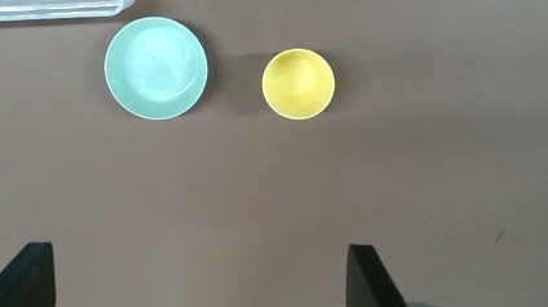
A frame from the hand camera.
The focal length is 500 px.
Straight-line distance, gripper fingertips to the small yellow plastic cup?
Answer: The distance separating the small yellow plastic cup from the fingertips is 447mm.
